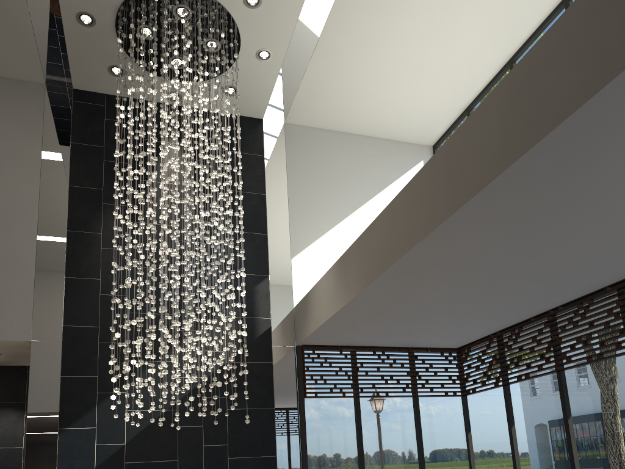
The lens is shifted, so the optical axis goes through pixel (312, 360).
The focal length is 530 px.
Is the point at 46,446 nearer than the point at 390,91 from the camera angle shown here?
Yes

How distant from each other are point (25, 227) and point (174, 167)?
6.00ft

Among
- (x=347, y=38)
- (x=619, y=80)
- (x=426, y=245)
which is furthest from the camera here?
(x=347, y=38)

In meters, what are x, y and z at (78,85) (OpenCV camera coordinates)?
(-2.80, -3.29, 6.29)

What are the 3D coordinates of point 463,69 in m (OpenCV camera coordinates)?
(1.83, -3.53, 6.39)

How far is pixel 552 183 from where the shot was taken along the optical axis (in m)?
2.99

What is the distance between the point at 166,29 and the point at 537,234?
14.7ft

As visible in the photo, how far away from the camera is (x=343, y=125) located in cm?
729

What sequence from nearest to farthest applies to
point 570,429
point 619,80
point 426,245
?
point 619,80
point 426,245
point 570,429

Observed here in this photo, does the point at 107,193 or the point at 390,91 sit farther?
the point at 390,91

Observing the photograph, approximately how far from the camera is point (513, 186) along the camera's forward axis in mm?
2995

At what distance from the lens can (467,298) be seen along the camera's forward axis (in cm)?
499

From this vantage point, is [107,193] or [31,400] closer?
[31,400]

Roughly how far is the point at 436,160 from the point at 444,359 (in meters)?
3.89

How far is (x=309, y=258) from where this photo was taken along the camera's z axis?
6.84 metres

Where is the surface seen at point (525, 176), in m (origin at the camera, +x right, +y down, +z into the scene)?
(1.18, -1.01, 2.90)

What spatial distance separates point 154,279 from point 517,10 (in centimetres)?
478

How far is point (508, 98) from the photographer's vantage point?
9.21ft

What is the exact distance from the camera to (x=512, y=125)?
2.78 m

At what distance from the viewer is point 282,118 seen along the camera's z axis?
7085mm

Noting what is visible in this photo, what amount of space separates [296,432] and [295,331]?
4.09ft

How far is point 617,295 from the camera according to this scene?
4.78m

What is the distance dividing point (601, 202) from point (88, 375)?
16.4 ft
